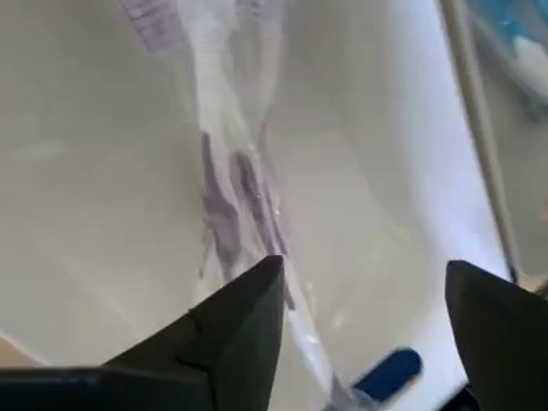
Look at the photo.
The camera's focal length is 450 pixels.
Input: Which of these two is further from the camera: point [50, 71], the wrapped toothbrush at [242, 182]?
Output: the wrapped toothbrush at [242, 182]
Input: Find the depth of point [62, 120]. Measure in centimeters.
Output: approximately 15.4 centimeters
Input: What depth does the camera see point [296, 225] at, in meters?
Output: approximately 0.205 meters
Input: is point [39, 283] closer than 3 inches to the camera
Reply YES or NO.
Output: NO
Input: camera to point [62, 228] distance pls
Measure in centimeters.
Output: approximately 16.8 centimeters
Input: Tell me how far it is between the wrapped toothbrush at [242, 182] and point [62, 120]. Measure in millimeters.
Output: approximately 67 millimeters
